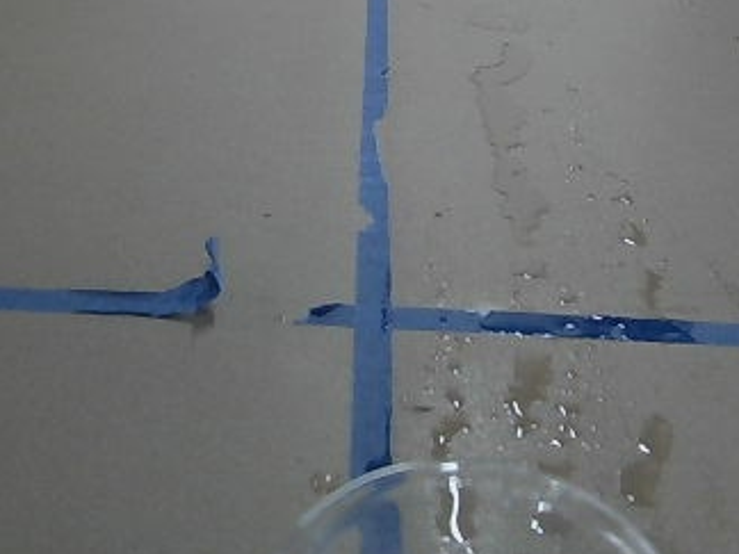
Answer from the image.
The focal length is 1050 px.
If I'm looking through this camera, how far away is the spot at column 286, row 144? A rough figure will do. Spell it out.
thirty-eight centimetres

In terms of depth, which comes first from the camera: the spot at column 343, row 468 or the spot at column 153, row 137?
the spot at column 343, row 468

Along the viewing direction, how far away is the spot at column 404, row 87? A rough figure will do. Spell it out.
forty-three centimetres

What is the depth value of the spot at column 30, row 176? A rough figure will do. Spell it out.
thirty-five centimetres

